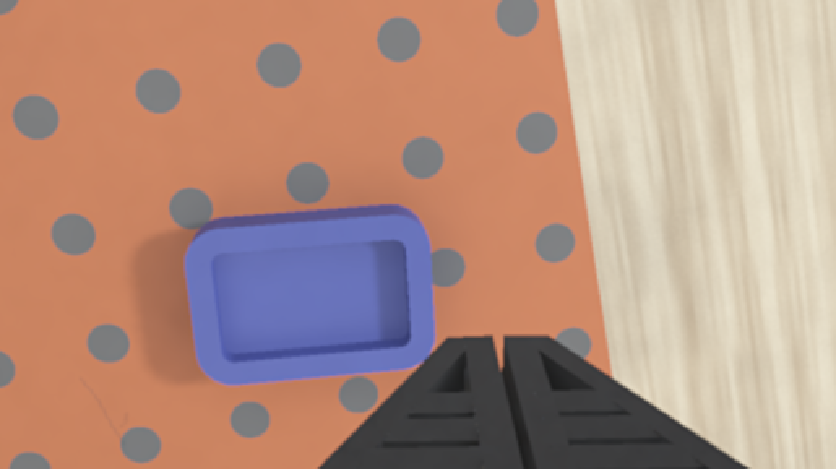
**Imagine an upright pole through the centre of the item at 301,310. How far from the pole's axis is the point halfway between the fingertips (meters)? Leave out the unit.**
0.059

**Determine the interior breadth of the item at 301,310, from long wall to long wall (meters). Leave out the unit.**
0.037

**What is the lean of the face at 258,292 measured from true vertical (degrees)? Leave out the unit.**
90

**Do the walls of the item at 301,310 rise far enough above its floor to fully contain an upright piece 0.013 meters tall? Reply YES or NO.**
NO.

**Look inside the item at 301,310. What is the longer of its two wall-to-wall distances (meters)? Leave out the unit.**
0.062

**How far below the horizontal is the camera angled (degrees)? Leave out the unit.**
74

